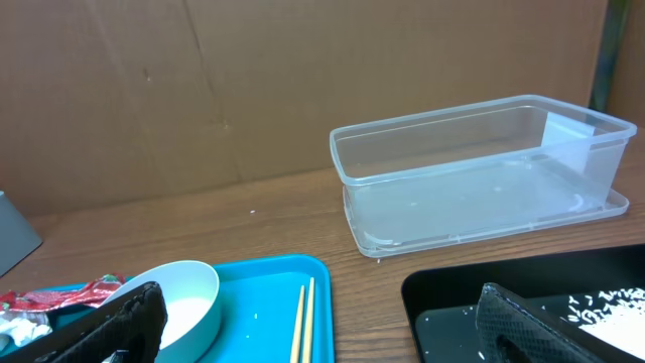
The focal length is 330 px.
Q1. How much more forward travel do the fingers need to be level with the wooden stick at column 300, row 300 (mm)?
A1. Around 178 mm.

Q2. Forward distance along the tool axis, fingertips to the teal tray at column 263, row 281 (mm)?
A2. Around 219 mm.

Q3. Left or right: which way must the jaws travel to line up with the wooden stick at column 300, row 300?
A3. Left.

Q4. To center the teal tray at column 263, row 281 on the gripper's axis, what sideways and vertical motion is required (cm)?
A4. 7 cm to the left / 19 cm down.

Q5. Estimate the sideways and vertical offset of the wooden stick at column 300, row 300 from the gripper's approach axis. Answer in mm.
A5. 20 mm to the left / 177 mm down.

